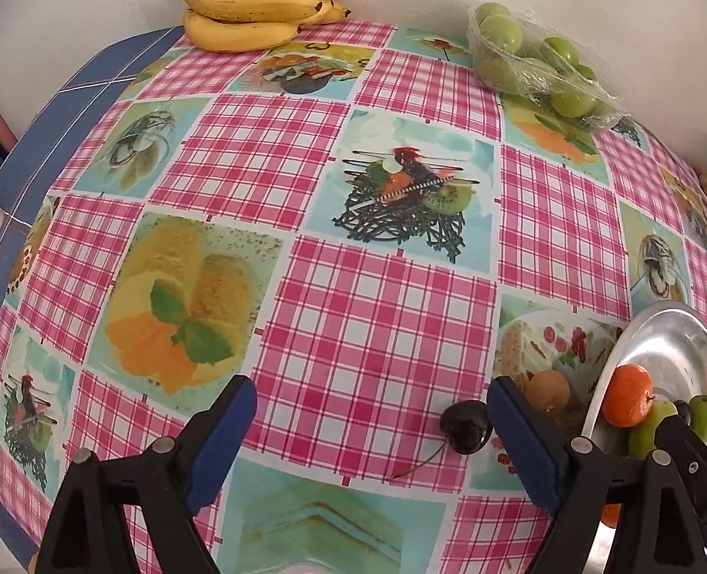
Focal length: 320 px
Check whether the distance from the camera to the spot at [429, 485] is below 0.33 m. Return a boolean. True
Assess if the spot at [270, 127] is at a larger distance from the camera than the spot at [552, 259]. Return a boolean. True
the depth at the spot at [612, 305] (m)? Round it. 0.17 m
